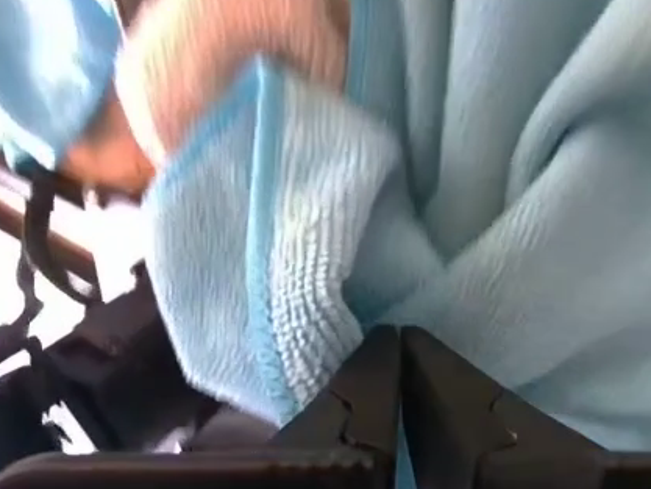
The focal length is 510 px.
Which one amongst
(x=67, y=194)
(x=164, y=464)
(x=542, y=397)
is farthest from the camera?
(x=67, y=194)

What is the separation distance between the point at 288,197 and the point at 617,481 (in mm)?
80

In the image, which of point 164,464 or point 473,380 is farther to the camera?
point 473,380

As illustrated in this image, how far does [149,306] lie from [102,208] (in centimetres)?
7.1

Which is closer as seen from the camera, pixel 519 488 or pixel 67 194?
pixel 519 488

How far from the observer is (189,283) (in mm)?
119

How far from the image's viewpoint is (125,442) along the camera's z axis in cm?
18.7

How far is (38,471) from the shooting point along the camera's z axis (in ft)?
0.115

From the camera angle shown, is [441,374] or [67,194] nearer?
[441,374]

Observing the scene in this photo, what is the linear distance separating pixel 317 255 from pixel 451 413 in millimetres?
43

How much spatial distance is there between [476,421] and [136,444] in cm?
16.2

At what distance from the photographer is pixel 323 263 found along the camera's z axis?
3.92 inches

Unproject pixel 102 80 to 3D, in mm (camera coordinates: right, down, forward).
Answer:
(-88, -65, 208)

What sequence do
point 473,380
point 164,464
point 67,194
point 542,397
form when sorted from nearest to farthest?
point 164,464
point 473,380
point 542,397
point 67,194

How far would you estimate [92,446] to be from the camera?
181 millimetres

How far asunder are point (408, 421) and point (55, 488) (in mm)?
66

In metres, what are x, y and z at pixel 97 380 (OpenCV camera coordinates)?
(-0.081, 0.049, 0.184)

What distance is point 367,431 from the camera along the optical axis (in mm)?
61

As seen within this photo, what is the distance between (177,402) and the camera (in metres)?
0.200

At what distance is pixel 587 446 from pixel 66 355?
177mm

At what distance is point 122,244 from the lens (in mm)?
252

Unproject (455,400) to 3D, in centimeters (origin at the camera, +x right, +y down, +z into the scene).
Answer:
(1.8, 2.2, 6.9)

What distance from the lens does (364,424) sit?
63 millimetres
